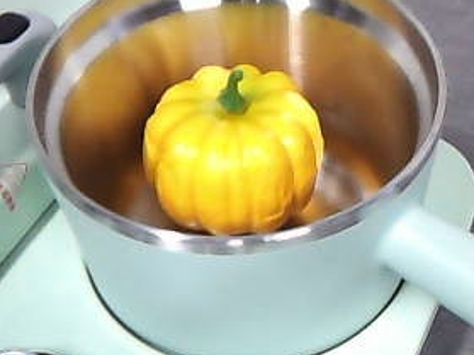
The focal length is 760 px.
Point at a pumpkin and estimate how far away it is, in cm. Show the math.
Location: (233, 152)
Edges: (143, 150), (325, 150)
Size in pixels = 325 - 143 = 182 px
Real size ≈ 8.0 cm
Depth = focal length · real size / size in pixels = 760 · 8.0 / 182 = 33.4 cm
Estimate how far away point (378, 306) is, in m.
0.321
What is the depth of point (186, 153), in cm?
32.2
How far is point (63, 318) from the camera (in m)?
0.335
